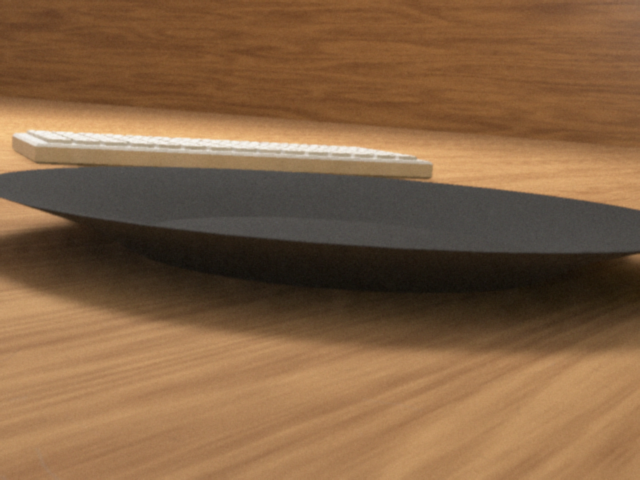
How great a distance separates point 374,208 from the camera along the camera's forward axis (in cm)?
45.1

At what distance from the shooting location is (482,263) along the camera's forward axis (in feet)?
0.88

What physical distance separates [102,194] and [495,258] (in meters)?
0.19

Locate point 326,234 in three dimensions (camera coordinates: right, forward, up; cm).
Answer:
(0.2, 38.8, 0.2)

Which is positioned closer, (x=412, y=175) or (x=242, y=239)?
(x=242, y=239)

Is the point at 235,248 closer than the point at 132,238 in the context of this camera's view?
Yes

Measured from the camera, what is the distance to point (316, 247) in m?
0.25

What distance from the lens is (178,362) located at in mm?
204

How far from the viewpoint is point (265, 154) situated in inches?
29.42

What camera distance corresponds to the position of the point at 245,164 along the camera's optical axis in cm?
74.1

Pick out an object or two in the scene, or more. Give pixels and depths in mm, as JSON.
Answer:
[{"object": "keyboard", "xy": [213, 155], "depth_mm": 731}]

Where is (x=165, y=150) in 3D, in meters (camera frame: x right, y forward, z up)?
(-0.108, 0.718, 0.062)

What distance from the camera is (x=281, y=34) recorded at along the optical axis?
3.11 meters

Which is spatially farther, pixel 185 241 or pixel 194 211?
pixel 194 211

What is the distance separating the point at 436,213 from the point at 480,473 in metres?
0.30

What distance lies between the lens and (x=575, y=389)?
0.669 feet

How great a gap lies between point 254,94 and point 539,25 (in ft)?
3.05

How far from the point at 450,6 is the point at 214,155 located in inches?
86.57
